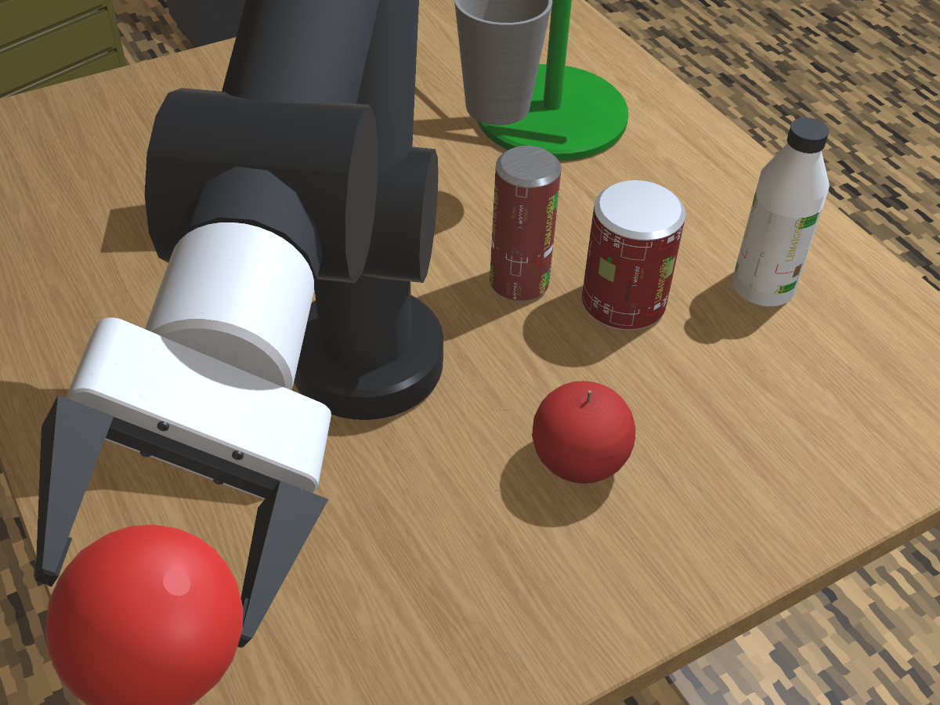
- If I'm looking through this camera, how far away is the bottle at <783, 217> in cm? Digits only.
= 92.3
- What's the depth to the cup at <500, 56> in cm? Digits only.
= 93.4
- Would the surface at <551, 188> be farther from the viewpoint than the surface at <62, 486>? Write 1 for yes and 0 for no.
= 1
- How far apart, point to point, are the bottle at <783, 217> and the can at <632, 254> in cm? Digits only.
= 13.2
- Distance of the can at <632, 254> from the lens in cm? Digits only.
= 90.3
- If I'm looking through this camera, how far away is the surface at <885, 454> in cm? Digits only.
= 88.3
- Work out how far the surface at <252, 482> is from the camera's viewpoint. Measure in cm. Digits only.
= 49.2
